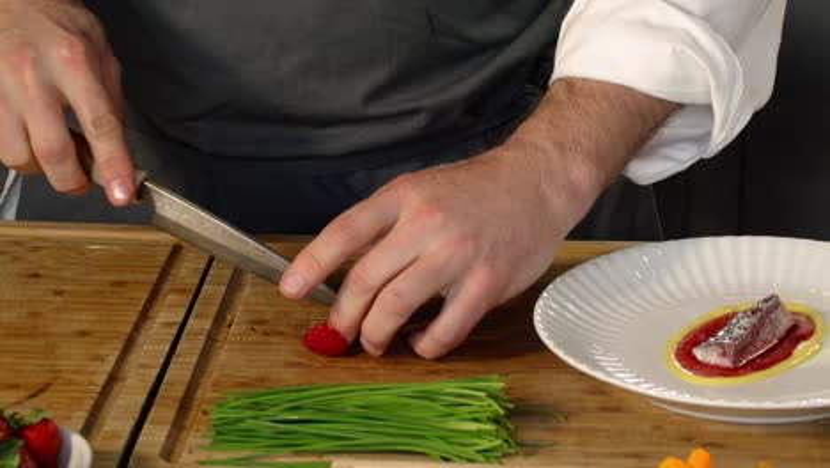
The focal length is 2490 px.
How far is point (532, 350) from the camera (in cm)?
144.8
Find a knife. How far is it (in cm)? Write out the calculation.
Location: (204, 227)
Edge pixels: (73, 137), (330, 304)
Size in pixels = √((330 − 73)² + (304 − 137)²) = 306 px
Actual size ≈ 17.7 cm
Distance from the camera = focal length × actual size / size in pixels = 2490 × 17.7 / 306 = 144.0 cm
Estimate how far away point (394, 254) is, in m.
1.410
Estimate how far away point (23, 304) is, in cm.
150.8
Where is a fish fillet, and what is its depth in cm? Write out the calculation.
Location: (747, 334)
Edge pixels: (699, 360), (786, 309)
Size in pixels = √((786 − 699)² + (360 − 309)²) = 101 px
Actual size ≈ 5.6 cm
Distance from the camera = focal length × actual size / size in pixels = 2490 × 5.6 / 101 = 138.1 cm
